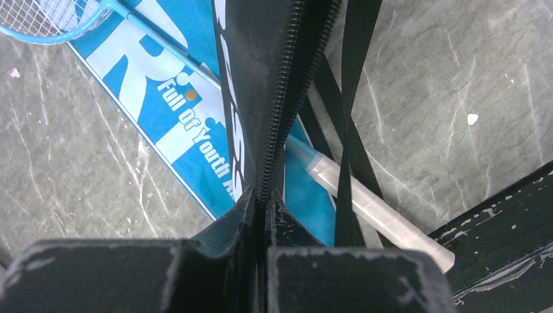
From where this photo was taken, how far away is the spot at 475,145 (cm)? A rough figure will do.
26 cm

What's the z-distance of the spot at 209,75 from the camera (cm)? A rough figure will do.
28 cm

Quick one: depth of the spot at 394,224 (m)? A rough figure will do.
0.26 m

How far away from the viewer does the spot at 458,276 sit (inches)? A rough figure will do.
11 in

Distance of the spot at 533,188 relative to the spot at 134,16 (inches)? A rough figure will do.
16 in

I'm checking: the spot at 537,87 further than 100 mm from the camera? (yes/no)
yes

